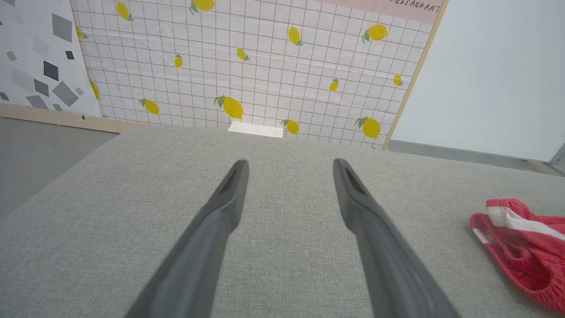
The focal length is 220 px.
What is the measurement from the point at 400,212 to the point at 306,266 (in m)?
0.151

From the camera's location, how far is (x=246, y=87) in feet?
2.763

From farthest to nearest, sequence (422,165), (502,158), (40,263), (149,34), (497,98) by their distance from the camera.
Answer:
(502,158) > (497,98) > (149,34) > (422,165) > (40,263)

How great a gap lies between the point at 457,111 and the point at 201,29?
3.891 feet

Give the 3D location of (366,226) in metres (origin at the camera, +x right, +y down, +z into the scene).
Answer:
(0.035, 0.030, 0.087)

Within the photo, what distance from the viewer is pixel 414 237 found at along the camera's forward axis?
0.240 metres

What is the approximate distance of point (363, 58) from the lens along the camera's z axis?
77.3cm

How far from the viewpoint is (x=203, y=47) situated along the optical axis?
0.768 metres

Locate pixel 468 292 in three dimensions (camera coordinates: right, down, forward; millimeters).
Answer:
(176, 132, 193)

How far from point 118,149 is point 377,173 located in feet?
1.344

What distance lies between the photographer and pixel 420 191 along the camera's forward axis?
0.316 meters

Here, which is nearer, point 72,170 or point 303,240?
point 303,240

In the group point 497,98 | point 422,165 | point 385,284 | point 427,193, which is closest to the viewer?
point 385,284

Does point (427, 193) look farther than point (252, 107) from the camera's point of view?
No

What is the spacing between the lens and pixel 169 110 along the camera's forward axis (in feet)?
2.973

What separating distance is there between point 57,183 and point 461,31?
1284mm

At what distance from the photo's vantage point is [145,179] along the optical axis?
0.280m

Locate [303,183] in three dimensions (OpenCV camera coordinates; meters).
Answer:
(0.032, 0.044, 0.299)

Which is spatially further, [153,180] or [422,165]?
[422,165]

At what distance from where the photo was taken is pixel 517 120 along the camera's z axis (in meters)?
1.041

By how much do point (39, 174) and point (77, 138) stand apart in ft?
0.784

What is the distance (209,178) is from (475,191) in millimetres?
408

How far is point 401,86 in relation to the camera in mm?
817
